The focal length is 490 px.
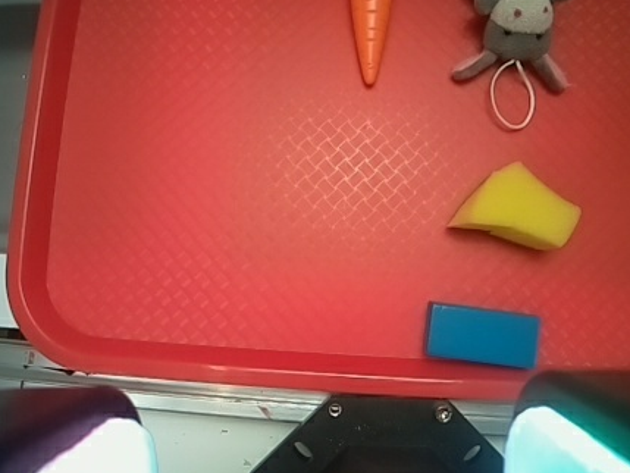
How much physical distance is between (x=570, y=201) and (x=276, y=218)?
17.4cm

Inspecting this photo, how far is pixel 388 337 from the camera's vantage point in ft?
0.912

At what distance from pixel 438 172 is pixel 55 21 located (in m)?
0.257

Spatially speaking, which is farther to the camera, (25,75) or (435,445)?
(25,75)

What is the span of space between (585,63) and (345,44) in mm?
149

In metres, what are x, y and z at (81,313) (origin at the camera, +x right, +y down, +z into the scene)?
(-0.141, 0.046, 0.287)

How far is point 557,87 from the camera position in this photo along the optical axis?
0.939 feet

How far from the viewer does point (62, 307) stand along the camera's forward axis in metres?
0.288

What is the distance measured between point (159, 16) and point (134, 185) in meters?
0.111

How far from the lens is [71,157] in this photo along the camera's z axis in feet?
0.978

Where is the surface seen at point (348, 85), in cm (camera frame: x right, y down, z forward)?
(2.1, -9.2, 29.7)

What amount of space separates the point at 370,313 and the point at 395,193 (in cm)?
7.2

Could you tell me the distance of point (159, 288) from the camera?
287 millimetres

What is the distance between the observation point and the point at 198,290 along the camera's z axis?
0.937 feet

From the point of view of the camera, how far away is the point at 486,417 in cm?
27.2

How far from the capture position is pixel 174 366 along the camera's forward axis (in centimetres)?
26.9

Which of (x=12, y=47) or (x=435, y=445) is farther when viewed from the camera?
(x=12, y=47)

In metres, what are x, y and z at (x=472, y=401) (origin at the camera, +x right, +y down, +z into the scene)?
(0.089, 0.094, 0.272)

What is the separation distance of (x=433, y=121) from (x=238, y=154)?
4.71 inches

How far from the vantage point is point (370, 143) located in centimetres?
29.2
